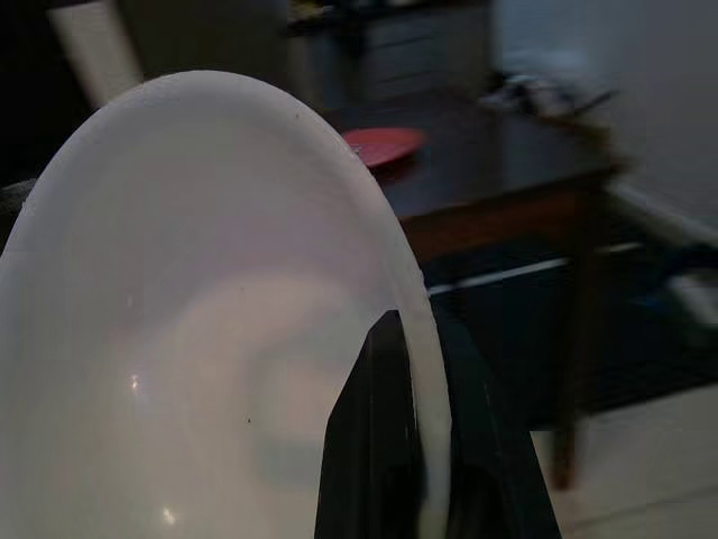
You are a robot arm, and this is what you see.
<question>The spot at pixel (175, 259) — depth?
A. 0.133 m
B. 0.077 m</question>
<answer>A.</answer>
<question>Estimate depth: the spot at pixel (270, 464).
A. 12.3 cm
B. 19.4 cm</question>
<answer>A.</answer>
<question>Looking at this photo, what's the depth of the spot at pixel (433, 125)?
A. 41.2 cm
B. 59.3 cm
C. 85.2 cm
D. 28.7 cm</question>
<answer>C.</answer>
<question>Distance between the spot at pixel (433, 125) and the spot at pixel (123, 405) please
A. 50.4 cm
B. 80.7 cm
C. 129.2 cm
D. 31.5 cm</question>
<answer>B.</answer>
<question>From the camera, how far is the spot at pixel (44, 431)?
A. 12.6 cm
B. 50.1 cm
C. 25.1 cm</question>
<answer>A.</answer>
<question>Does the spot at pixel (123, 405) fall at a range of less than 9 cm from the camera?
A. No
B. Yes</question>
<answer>A.</answer>
